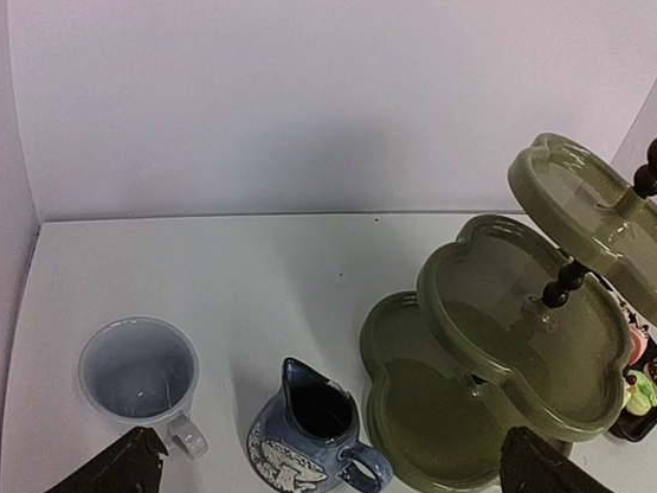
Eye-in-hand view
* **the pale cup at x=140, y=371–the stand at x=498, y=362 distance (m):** 0.276
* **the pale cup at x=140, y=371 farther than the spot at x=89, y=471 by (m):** 0.224
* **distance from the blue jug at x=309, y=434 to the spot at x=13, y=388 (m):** 0.285
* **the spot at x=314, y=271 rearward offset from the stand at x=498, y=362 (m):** 0.237
